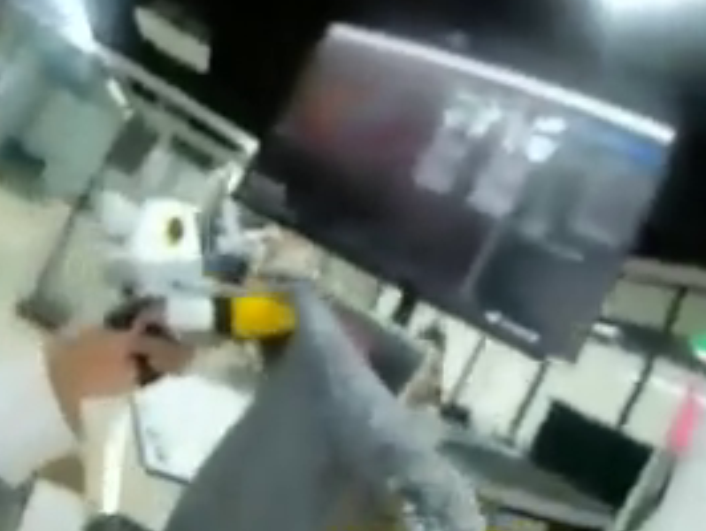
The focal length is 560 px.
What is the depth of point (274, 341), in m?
0.377
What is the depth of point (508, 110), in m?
0.757
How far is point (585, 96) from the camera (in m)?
0.729
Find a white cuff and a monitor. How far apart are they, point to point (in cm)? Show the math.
White cuff: pixel (14, 415), depth ≈ 36.8 cm
Monitor: pixel (481, 187), depth ≈ 74.6 cm
Difference in the image plane ≈ 48.1 cm
Depth difference = 74.6 - 36.8 = 37.8 cm
Total distance = √(difference in the image plane² + depth difference²) = √(48.1² + 37.8²) = 61.2 cm
